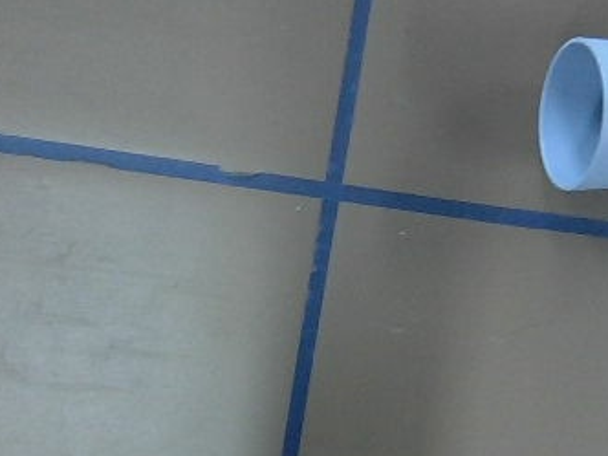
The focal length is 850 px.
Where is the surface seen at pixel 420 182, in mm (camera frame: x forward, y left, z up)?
(486, -67, 26)

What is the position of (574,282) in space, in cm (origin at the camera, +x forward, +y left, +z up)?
(49.3, -15.9, -3.2)

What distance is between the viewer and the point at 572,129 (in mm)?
472

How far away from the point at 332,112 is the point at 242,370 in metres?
0.15

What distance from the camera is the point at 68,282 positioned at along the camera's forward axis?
0.47 m

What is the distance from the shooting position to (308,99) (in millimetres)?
481

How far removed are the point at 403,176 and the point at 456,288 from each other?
2.82 inches

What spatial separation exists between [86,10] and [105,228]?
0.385 ft

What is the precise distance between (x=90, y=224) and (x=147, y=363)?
0.273 ft

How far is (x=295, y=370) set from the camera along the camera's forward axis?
19.01 inches

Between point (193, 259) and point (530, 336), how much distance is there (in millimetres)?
201

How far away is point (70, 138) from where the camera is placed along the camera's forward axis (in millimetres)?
473

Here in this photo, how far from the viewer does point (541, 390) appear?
19.37 inches

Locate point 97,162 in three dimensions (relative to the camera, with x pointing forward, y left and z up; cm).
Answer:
(47.4, 11.2, 3.6)

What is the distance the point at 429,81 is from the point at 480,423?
0.659 feet

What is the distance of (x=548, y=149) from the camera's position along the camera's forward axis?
47.3 cm

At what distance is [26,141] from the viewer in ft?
1.55

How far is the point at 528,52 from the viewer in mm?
491
